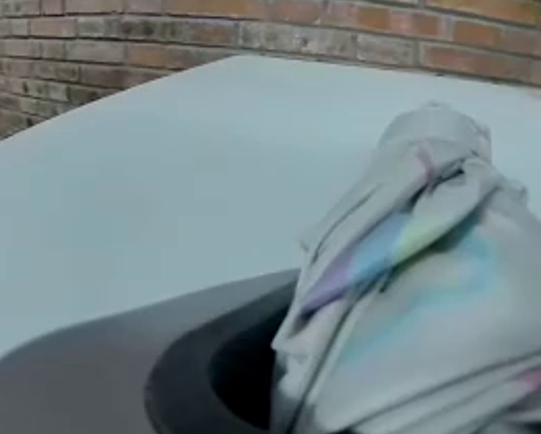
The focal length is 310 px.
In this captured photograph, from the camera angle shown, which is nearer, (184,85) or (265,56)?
(184,85)

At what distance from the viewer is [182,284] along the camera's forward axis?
154 mm

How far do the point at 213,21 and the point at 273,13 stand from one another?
0.137 meters

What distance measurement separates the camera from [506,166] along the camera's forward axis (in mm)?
206

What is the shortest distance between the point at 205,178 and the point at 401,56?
47.6 cm

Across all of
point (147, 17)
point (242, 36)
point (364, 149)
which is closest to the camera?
point (364, 149)

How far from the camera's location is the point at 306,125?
0.300 meters

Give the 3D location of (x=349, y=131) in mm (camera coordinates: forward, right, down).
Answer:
(285, 71, -79)

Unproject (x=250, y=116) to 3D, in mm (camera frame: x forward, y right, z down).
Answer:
(325, -24, -99)

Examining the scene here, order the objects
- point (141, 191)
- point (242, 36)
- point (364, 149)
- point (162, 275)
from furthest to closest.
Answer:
1. point (242, 36)
2. point (364, 149)
3. point (141, 191)
4. point (162, 275)

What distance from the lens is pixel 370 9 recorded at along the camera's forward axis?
1.563 feet

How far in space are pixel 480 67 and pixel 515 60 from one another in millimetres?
77

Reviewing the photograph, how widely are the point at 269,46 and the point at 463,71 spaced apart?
0.401 m

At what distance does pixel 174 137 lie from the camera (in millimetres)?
285

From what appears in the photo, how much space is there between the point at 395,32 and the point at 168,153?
0.469 meters

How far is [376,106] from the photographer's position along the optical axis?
34.6cm

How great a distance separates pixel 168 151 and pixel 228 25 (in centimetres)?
47.3

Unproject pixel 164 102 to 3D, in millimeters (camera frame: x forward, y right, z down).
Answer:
(368, -127, -121)

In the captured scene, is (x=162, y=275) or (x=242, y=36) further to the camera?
(x=242, y=36)

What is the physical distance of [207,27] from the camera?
0.624 meters

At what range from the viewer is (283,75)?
0.478 m

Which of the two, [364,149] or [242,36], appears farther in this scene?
[242,36]

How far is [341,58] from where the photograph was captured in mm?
552
